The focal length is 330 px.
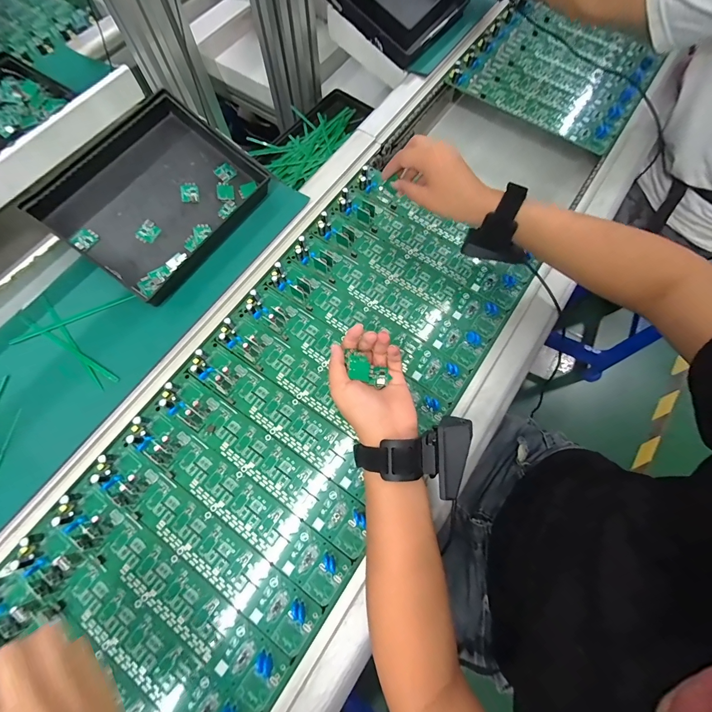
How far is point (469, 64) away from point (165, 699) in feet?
3.04

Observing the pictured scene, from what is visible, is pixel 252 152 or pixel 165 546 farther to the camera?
pixel 252 152

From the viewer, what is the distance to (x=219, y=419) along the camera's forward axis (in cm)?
37.7

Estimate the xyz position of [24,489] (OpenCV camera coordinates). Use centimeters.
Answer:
(-34.7, 14.0, 34.6)

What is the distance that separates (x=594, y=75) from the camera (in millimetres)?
562

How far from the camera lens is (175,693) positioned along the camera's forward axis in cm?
30.1

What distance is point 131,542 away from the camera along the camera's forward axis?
33.9 cm

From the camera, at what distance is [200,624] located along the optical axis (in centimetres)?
31.6

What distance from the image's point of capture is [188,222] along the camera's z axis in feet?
1.42

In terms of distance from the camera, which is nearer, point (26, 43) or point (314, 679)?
point (314, 679)

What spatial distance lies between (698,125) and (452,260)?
0.50 metres

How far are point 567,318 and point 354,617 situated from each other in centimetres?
121.6

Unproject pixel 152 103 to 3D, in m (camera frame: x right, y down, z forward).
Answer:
(-0.257, -0.319, 0.419)

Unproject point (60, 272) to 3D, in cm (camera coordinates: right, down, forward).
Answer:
(-37.5, -10.6, 42.1)

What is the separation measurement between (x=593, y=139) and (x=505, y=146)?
0.549 feet

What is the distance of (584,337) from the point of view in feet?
3.92

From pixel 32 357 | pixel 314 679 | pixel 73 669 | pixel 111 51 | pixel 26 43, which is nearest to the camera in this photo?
pixel 73 669

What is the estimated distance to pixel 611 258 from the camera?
0.30 m

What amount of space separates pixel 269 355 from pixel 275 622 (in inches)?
10.64

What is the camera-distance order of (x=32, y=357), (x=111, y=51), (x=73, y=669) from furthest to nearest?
(x=111, y=51) → (x=32, y=357) → (x=73, y=669)

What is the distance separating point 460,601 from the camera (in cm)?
42.2

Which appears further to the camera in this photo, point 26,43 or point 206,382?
point 26,43

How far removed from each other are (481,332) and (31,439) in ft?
1.73
